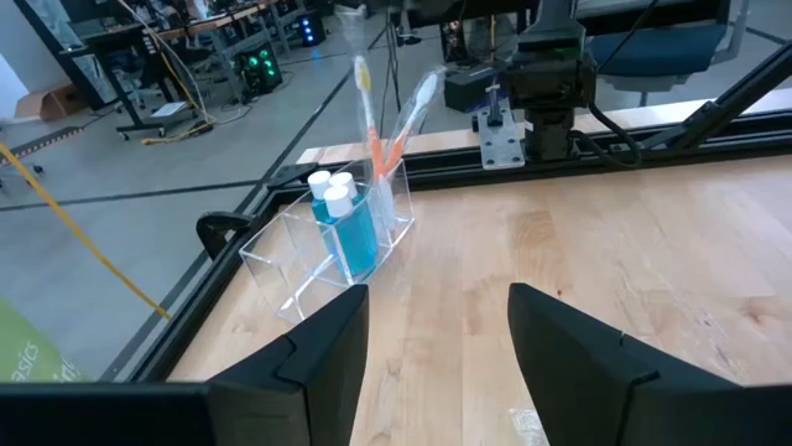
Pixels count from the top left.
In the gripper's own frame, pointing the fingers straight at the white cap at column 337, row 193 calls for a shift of 67 millimetres left and 39 millimetres down.
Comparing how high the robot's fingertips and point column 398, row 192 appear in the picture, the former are lower.
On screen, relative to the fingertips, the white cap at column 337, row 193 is higher.
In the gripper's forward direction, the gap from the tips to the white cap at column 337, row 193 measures 250 millimetres.
